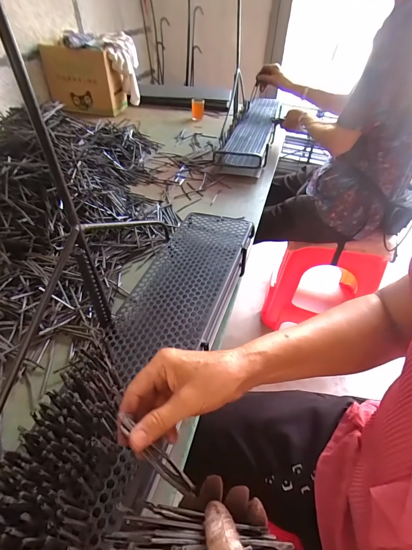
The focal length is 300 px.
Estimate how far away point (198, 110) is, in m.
1.278
